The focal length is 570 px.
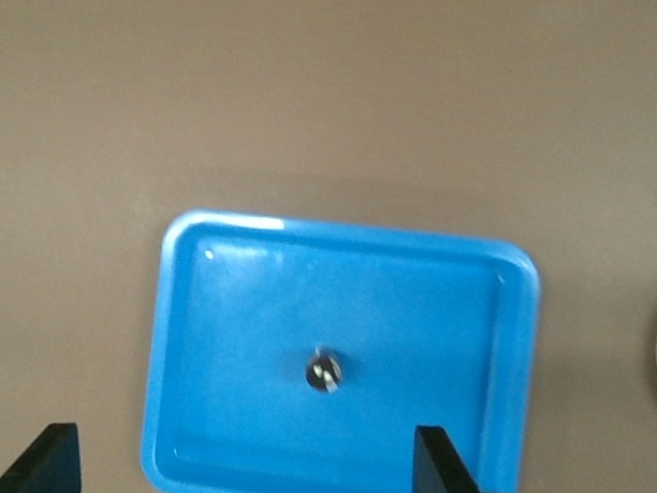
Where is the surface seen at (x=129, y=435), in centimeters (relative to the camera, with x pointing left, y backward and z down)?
(19.3, -53.8, 18.3)

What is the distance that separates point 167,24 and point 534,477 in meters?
0.55

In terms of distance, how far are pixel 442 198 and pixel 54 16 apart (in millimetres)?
418

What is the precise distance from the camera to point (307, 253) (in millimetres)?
534

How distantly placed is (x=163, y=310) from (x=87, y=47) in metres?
0.27

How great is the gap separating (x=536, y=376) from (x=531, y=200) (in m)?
0.16

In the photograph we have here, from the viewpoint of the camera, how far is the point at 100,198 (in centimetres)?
53.8

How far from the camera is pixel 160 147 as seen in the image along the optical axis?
537mm

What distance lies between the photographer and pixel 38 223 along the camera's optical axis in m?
0.54

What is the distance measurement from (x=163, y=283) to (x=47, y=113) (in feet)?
0.69

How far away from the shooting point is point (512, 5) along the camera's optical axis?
0.53 m

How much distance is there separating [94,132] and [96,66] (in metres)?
0.07

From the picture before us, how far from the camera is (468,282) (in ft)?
1.74

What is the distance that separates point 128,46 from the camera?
21.16 inches

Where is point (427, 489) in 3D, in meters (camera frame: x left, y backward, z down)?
(-0.024, -0.139, 0.058)

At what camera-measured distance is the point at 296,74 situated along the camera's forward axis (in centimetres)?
53.6

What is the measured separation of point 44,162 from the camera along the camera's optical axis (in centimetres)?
53.9

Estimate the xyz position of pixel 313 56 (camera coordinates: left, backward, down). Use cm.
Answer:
(1.5, -53.5, -17.9)
